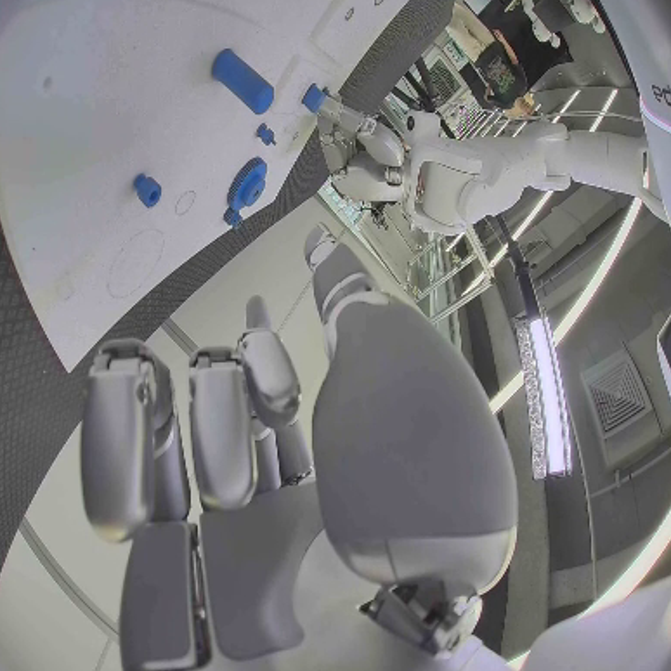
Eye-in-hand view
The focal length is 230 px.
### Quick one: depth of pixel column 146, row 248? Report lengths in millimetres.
Around 161 mm.

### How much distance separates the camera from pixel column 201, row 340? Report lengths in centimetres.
95.3 cm.

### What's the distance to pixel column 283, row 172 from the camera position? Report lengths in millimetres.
The depth is 360 mm.

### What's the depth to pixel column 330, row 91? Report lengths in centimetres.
The depth is 24.8 cm.

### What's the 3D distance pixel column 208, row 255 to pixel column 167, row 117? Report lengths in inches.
Close to 10.0 in.

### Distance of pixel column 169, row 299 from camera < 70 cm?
yes

